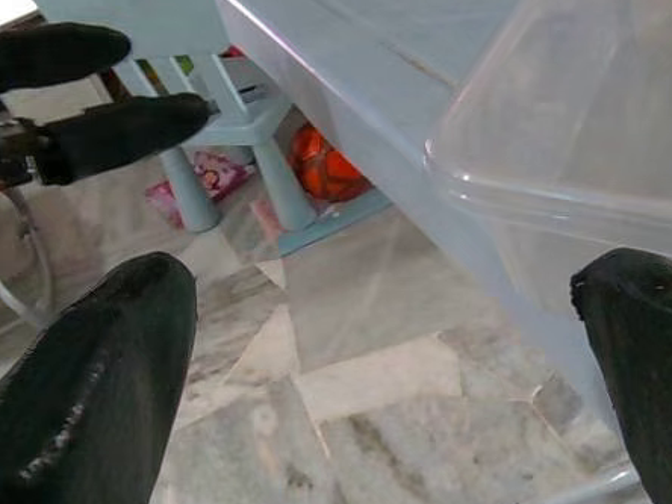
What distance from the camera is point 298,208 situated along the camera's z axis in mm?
1322

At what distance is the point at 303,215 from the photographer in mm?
1336

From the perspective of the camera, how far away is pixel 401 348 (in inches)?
42.46

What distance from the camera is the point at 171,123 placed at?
0.277 meters

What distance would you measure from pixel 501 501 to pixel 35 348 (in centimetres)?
89.8

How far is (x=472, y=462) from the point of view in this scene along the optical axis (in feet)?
2.974

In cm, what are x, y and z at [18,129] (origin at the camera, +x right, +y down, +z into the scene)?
(-12.3, -4.8, 24.0)

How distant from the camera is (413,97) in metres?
0.237

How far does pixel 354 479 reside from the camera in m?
0.939

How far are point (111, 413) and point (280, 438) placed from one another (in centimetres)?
100.2

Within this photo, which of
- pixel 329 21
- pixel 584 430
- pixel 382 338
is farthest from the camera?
pixel 382 338

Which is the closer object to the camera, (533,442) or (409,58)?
(409,58)

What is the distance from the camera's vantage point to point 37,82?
27.6 cm

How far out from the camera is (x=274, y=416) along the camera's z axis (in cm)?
105.4

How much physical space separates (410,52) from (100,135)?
135mm

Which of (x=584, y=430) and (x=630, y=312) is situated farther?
(x=584, y=430)

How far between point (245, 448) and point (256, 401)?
88mm

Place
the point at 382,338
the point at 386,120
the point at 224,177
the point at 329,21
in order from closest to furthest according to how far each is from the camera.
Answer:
1. the point at 386,120
2. the point at 329,21
3. the point at 382,338
4. the point at 224,177

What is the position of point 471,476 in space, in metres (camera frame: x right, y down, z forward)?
(0.199, 0.328, 0.893)

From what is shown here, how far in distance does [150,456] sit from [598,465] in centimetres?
91.2

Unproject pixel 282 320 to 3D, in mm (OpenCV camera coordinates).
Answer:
(-105, 134, 1205)

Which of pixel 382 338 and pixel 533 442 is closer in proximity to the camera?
pixel 533 442

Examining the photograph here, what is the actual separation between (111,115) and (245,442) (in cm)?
86.7
